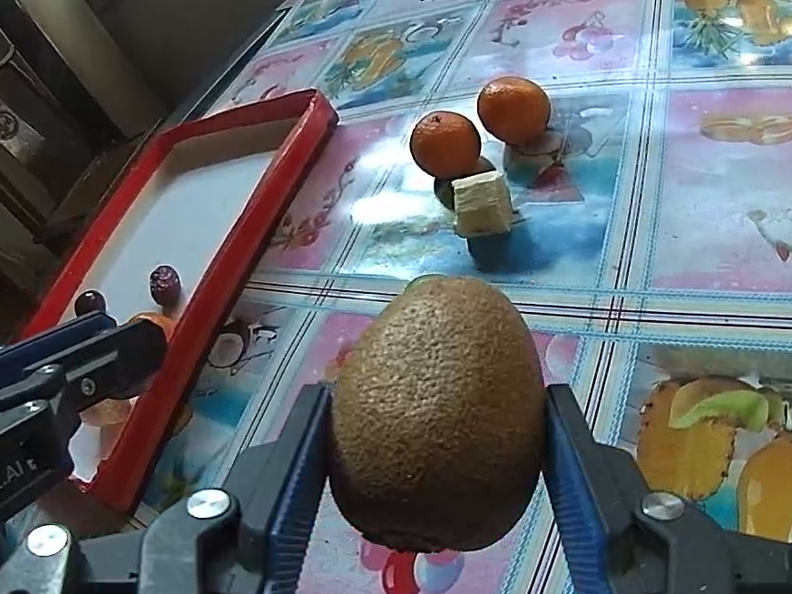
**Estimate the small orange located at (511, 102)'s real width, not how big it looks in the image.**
3.7 cm

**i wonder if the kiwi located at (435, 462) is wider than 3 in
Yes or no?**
no

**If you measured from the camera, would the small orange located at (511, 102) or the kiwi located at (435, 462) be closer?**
the kiwi

